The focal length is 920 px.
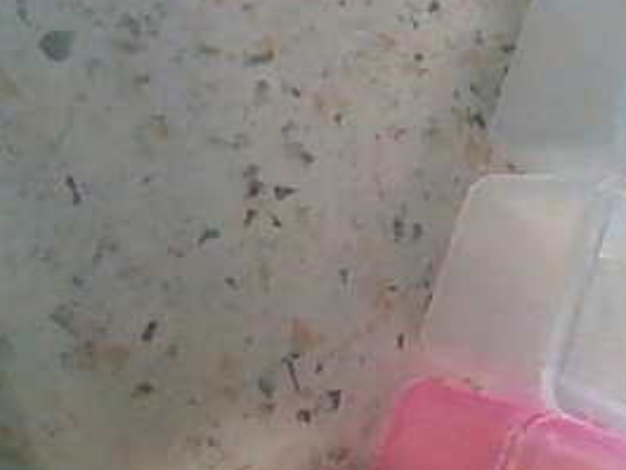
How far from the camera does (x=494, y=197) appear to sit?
0.12 m

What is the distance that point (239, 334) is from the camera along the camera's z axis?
4.15 inches

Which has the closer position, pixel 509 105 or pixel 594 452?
pixel 594 452

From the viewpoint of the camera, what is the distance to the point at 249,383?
10.7cm

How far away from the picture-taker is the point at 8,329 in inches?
3.50

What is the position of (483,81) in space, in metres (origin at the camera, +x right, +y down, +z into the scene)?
(0.023, -0.021, 0.126)

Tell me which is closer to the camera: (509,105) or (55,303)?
(55,303)

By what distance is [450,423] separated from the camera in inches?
4.32

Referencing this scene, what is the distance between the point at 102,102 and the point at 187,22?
1.3cm

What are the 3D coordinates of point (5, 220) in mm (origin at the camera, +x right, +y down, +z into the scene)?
(-30, -1, 88)

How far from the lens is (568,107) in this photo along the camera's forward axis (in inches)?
4.50

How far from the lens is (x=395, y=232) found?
0.388 ft

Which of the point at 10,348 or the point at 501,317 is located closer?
the point at 10,348

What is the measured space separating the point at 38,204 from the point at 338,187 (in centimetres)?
3.8

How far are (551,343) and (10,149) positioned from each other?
2.43 inches

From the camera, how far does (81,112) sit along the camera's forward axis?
0.301ft

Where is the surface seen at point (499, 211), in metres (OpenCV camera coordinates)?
(0.023, -0.003, 0.118)

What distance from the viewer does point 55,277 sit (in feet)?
0.30

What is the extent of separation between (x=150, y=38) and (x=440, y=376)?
0.06 metres

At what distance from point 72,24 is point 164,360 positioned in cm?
3.7

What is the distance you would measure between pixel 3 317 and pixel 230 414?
2.9 centimetres
